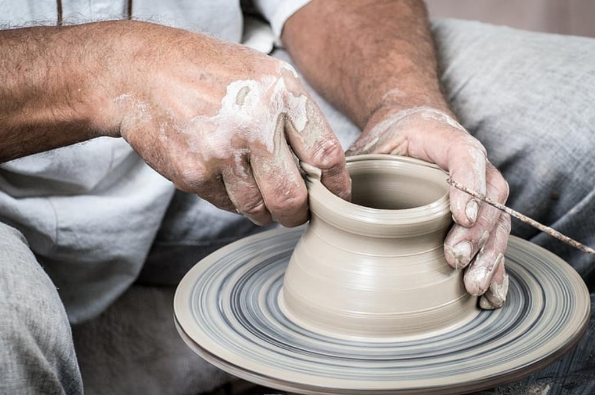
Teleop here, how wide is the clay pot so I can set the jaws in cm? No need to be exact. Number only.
12
